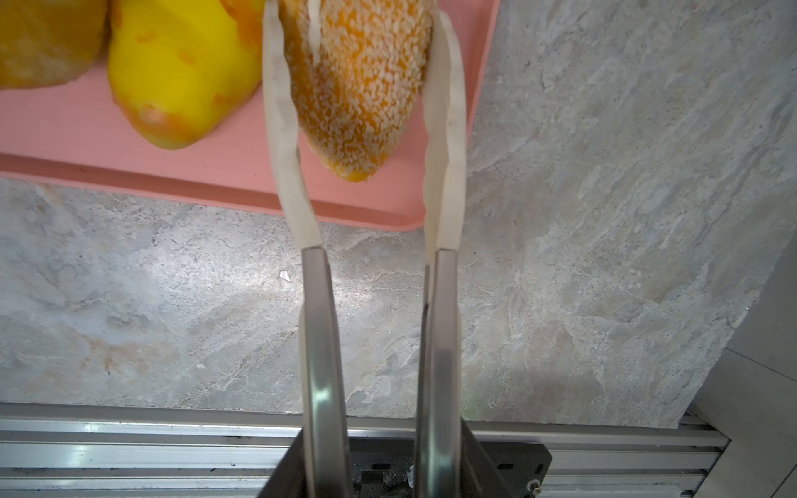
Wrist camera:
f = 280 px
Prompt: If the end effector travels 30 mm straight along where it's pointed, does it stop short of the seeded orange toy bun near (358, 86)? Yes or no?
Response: Yes

